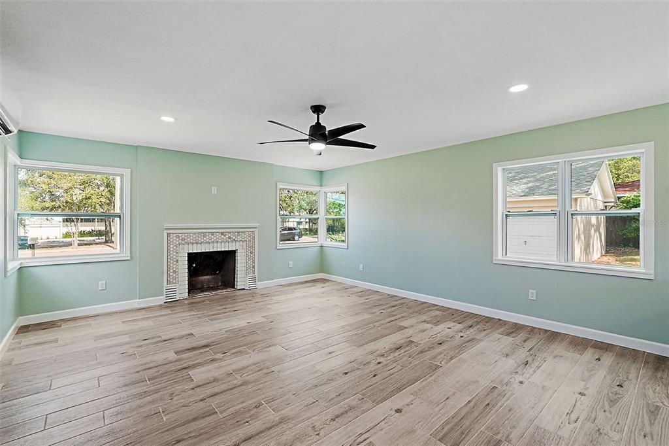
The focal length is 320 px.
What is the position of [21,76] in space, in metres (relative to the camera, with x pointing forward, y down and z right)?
(2.60, -1.19, -2.55)

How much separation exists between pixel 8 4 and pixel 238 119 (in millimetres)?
2098

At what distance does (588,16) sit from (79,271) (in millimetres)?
6115

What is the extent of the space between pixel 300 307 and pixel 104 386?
106 inches

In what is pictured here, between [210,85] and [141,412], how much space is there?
104 inches

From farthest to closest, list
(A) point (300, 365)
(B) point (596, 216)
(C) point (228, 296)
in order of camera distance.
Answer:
(C) point (228, 296) > (B) point (596, 216) > (A) point (300, 365)

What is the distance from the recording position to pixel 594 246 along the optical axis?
3.76 metres

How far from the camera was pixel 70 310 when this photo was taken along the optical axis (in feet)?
14.7

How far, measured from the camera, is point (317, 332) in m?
3.89

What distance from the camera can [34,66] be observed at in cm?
243

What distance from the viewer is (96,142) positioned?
468cm

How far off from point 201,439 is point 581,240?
14.4 ft

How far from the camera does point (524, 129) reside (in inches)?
163

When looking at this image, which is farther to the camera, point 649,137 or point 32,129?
point 32,129

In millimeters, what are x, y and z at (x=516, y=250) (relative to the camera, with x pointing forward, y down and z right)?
(4379, 382, 2502)

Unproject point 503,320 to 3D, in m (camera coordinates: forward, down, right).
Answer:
(4.33, 1.32, 2.30)

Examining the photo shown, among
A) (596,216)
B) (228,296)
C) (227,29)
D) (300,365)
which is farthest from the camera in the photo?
(228,296)

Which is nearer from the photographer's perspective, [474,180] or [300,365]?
[300,365]

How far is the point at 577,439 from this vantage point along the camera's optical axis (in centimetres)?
202

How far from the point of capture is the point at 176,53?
7.47 ft

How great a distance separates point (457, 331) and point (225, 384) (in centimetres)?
271

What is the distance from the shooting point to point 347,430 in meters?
2.09

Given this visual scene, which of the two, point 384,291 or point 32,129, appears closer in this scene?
point 32,129
